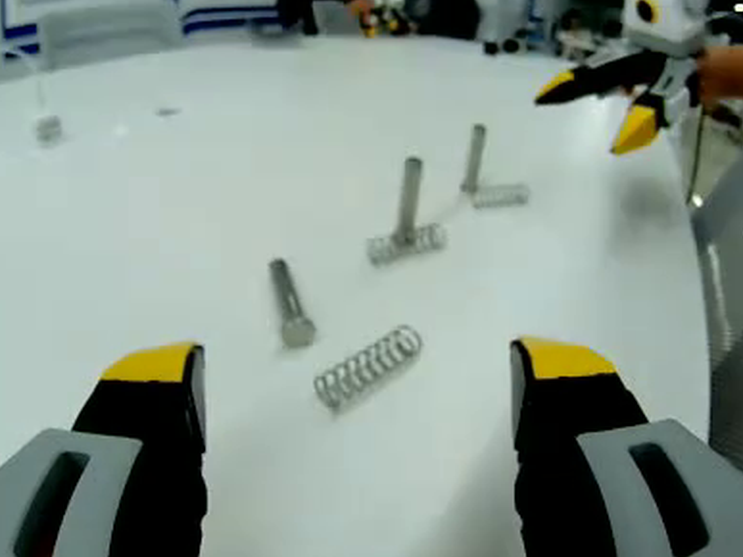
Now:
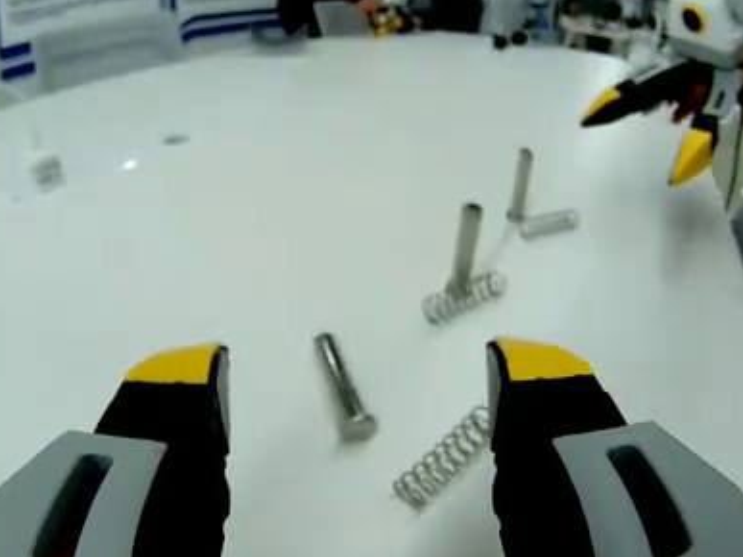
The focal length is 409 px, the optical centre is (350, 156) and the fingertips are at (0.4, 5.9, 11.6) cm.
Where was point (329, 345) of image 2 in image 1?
[281, 268]
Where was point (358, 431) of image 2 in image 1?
[299, 337]
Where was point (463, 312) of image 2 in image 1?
[404, 257]
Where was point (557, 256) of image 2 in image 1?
[505, 223]
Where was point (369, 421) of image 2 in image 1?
[308, 325]
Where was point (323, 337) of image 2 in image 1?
[276, 262]
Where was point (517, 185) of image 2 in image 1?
[471, 159]
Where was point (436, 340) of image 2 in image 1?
[376, 277]
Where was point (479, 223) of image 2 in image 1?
[420, 176]
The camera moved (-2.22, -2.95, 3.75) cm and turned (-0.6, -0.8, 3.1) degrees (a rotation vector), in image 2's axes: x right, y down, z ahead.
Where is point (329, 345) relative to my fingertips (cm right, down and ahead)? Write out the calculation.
In image 1: (281, 268)
Lens distortion: too large to triangulate
Depth ≈ 18.3 cm
Right of the camera ≈ -1.0 cm
Down from the camera ≈ 9.2 cm
Offset = (right, down, depth) - fingertips = (-1.0, 9.2, 18.3) - (0.4, 5.9, 11.6) = (-1.4, 3.3, 6.7) cm
Between the fingers? no
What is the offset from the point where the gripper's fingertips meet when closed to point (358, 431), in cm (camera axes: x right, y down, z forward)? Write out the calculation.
In image 1: (299, 337)
Lens distortion: too large to triangulate
Depth ≈ 14.5 cm
Right of the camera ≈ 0.3 cm
Down from the camera ≈ 11.7 cm
Offset = (right, down, depth) - fingertips = (0.3, 11.7, 14.5) - (0.4, 5.9, 11.6) = (-0.1, 5.8, 2.9) cm
Between the fingers? no
